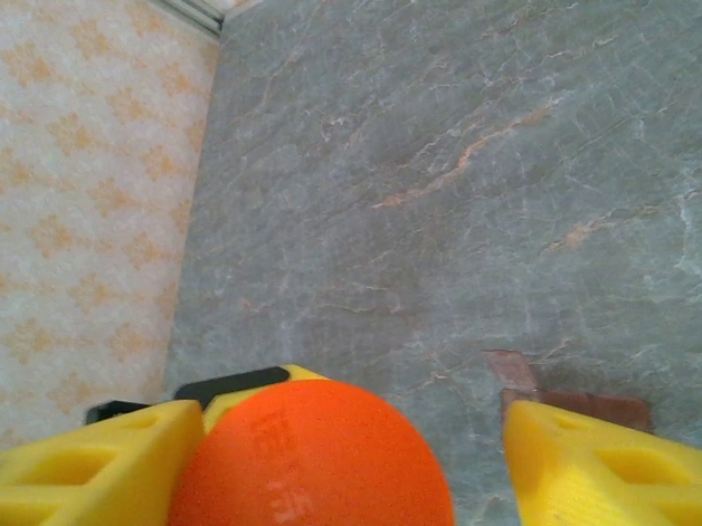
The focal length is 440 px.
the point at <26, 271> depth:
22.6 in
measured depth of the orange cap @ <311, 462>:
3.2 in
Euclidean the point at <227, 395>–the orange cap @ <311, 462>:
2.9 in
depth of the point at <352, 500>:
3.1 in
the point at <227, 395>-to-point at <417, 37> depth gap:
10.8 in
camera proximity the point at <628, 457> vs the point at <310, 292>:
The point at <628, 457>
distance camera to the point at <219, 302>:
22.6 in
